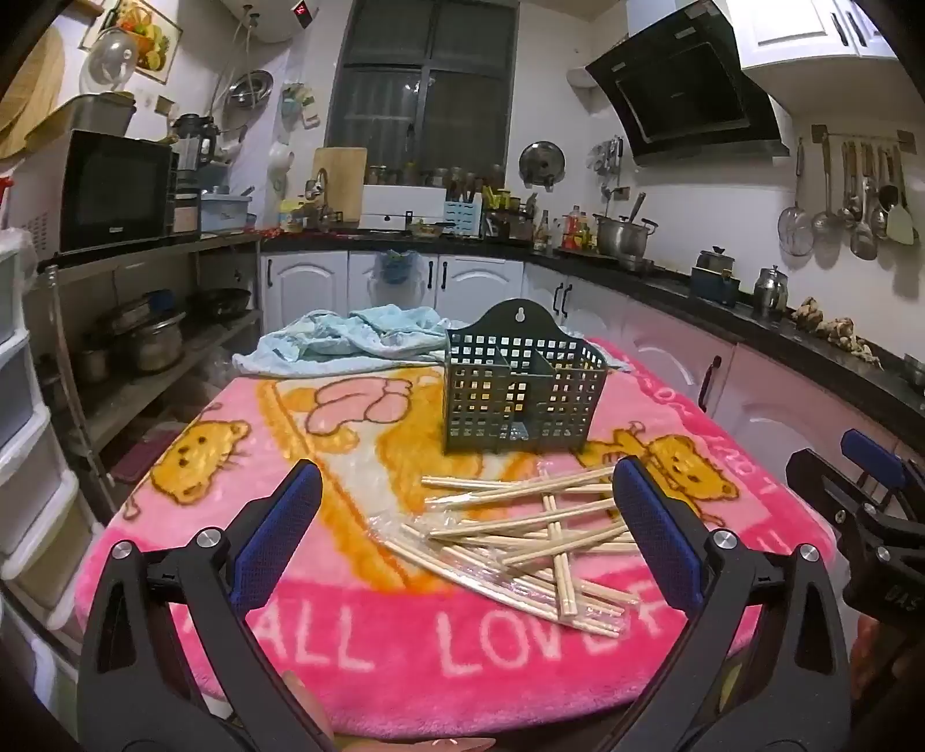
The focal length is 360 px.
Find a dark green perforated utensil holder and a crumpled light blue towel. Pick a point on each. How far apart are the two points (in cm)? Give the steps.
Dark green perforated utensil holder: at (524, 385), depth: about 38.0 cm
Crumpled light blue towel: at (346, 342), depth: about 59.8 cm
Difference in the image plane: about 27.5 cm
Depth difference = 59.8 - 38.0 = 21.8 cm
Straight-line distance = sqrt(difference in the image plane^2 + depth difference^2) = sqrt(27.5^2 + 21.8^2) = 35.1 cm
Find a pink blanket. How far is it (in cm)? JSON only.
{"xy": [375, 654], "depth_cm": 16.4}
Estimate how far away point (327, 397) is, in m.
0.477
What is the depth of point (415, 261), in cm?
153.1
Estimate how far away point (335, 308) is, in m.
1.544
